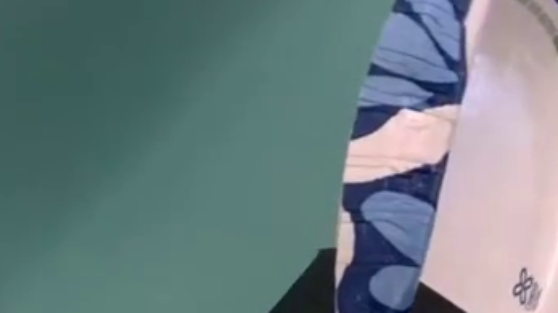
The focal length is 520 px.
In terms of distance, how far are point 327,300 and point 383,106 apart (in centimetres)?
3.0

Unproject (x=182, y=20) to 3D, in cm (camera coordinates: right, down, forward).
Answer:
(-6.5, -9.3, 36.4)

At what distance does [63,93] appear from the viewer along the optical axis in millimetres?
332

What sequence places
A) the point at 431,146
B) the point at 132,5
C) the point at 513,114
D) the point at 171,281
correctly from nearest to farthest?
the point at 431,146 < the point at 513,114 < the point at 171,281 < the point at 132,5

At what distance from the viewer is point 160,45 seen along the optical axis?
0.35 m

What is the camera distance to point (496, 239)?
15.8 centimetres

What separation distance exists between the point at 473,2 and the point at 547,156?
113 millimetres

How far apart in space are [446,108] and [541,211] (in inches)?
4.67

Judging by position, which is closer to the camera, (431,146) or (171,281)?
(431,146)

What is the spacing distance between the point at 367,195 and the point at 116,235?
253 millimetres

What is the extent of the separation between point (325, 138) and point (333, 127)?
0.01 metres

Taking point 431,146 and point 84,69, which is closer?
point 431,146

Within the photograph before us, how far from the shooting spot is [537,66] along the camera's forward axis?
0.526 ft

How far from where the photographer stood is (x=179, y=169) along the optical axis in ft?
1.05

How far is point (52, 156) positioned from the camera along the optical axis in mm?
315

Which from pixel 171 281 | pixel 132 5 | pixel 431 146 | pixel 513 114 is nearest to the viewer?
pixel 431 146

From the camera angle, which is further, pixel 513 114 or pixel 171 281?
pixel 171 281

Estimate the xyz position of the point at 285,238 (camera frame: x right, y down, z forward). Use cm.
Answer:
(0.4, 4.9, 30.8)

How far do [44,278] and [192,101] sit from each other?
0.14 metres

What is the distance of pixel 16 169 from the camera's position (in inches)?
12.20

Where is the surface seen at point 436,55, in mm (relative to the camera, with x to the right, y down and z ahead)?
(23, -15, 75)

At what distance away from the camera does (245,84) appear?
0.35 m

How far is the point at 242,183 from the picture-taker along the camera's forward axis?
1.049 ft
